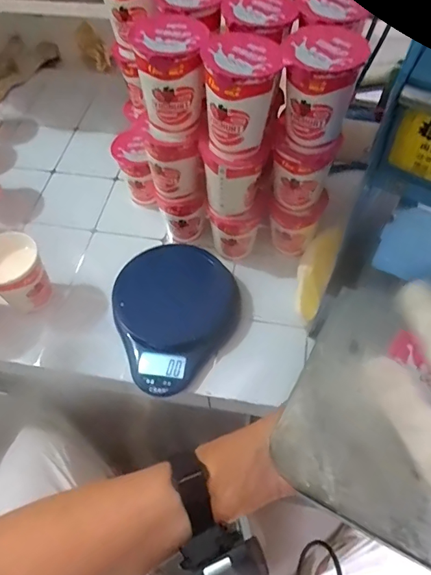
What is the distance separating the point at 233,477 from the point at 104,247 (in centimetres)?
37.3

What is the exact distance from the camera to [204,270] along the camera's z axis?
0.523m

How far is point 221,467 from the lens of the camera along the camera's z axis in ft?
1.159

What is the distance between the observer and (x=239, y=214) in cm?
49.7

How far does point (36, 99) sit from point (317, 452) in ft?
2.453

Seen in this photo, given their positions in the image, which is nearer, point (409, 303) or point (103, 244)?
point (409, 303)

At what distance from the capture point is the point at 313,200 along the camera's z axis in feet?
1.597

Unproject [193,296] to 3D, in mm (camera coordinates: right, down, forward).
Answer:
(-25, 11, 515)

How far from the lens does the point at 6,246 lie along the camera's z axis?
1.614 ft

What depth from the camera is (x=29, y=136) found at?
0.736 meters

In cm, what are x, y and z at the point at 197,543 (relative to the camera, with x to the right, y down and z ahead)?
(-1.3, 18.0, 31.5)

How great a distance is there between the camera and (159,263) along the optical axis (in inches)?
20.72

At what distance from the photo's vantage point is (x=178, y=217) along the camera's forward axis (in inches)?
21.23

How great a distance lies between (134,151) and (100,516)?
42.1cm

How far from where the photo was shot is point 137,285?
516 mm

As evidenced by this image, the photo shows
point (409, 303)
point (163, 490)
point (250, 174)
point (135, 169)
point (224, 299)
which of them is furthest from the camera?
point (135, 169)

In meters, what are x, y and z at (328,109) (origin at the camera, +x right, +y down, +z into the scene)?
(0.097, -0.153, 0.384)

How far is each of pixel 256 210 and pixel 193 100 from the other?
17.0 centimetres

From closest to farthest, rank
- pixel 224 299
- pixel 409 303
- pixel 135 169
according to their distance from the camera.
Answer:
pixel 409 303 < pixel 224 299 < pixel 135 169

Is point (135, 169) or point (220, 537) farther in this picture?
point (135, 169)

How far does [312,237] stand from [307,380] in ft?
0.796

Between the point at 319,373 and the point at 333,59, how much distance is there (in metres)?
0.252

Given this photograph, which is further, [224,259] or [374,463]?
[224,259]
